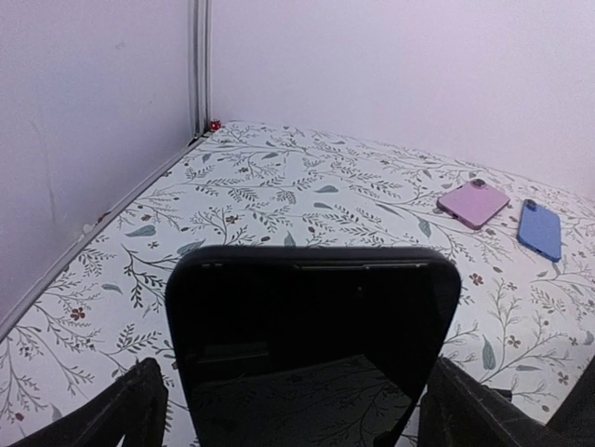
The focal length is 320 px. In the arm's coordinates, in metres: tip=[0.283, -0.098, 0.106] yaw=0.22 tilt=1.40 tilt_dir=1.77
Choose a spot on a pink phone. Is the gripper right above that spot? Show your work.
Pink phone: at (474, 202)
Spot straight below the gripper: (295, 379)
Gap right in the image ≈ 0.260 m
Gap up in the image ≈ 0.290 m
Image right, in the arm's axes = (cos(yaw), sin(yaw)) = (cos(0.22), sin(0.22)) = (0.976, 0.218)
Image up, in the arm's axes = (-sin(yaw), cos(yaw)) = (-0.218, 0.976)
Move = gap right · image right + gap up · image up = 0.260 · (0.976, 0.218) + 0.290 · (-0.218, 0.976) = (0.191, 0.340) m
New position = tip + move = (0.283, -0.098) + (0.191, 0.340) = (0.474, 0.242) m
Distance to move = √(0.191² + 0.340²) = 0.390 m
Lined up (within 0.02 m)? 0.390 ≥ 0.02, so no
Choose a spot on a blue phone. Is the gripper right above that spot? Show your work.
Blue phone: at (540, 233)
Spot straight below the gripper: (295, 379)
Gap right in the image ≈ 0.350 m
Gap up in the image ≈ 0.229 m
Image right, in the arm's axes = (cos(yaw), sin(yaw)) = (cos(0.22), sin(0.22)) = (0.976, 0.218)
Image up, in the arm's axes = (-sin(yaw), cos(yaw)) = (-0.218, 0.976)
Move = gap right · image right + gap up · image up = 0.350 · (0.976, 0.218) + 0.229 · (-0.218, 0.976) = (0.292, 0.300) m
New position = tip + move = (0.283, -0.098) + (0.292, 0.300) = (0.575, 0.202) m
Distance to move = √(0.292² + 0.300²) = 0.419 m
Lined up (within 0.02 m)? 0.419 ≥ 0.02, so no
